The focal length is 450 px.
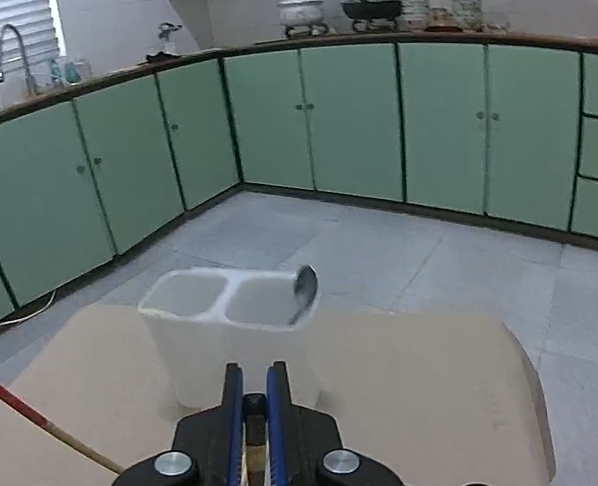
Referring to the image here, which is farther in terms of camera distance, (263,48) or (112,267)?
(263,48)

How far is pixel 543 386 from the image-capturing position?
996 millimetres

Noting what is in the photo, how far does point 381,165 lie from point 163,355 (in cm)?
170.6

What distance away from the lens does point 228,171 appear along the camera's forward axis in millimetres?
2368

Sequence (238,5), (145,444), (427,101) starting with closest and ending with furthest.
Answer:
(145,444) < (427,101) < (238,5)

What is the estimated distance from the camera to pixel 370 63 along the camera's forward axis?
1744 mm

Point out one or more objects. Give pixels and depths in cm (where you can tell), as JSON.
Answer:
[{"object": "white two-compartment holder", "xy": [210, 341], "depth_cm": 35.7}, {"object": "tan table", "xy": [437, 384], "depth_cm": 41.3}, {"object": "black chopstick", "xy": [254, 457]}, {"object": "metal spoon", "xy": [305, 290], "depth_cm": 37.6}]

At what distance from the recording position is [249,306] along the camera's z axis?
0.382m

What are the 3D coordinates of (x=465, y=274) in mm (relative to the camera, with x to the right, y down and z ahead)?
(587, 107, 1498)

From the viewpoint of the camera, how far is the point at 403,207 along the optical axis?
78.49 inches

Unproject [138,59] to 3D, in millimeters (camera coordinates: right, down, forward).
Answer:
(-908, -1079, 2331)

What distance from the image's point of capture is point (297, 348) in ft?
1.120

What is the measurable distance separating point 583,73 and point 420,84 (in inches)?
26.09

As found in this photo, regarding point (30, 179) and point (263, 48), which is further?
point (263, 48)

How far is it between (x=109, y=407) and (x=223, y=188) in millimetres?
1995

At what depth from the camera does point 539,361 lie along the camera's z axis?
1077 mm

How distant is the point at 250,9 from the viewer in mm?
2547

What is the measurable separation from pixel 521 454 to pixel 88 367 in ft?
1.562
